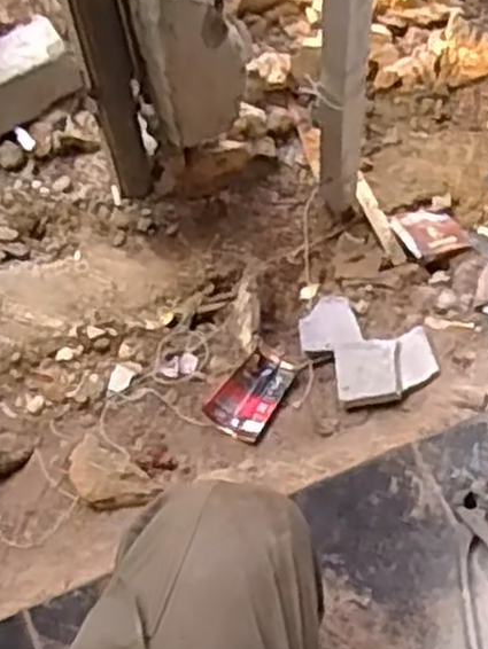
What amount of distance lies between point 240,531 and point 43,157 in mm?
758

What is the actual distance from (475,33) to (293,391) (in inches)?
22.65

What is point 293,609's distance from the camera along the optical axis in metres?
0.540

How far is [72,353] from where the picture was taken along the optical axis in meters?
1.067

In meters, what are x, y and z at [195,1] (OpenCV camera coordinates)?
(-0.043, -0.292, 0.841)

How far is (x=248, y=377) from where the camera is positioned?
1.011 metres

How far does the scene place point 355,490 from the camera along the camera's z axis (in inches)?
32.98

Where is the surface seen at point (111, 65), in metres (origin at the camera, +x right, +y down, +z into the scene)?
(-0.133, -0.259, 0.929)

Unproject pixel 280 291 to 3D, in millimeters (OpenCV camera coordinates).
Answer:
(45, -38, 1086)

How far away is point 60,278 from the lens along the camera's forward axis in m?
1.119

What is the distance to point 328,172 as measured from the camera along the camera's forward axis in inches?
41.92

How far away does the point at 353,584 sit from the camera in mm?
798

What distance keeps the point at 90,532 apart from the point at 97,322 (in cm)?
27.6

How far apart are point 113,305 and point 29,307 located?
0.332 feet

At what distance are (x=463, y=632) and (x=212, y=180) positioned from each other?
620mm

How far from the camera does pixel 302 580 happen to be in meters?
0.563

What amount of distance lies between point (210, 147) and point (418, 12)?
36.4 centimetres

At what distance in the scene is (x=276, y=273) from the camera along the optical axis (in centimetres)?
110.2
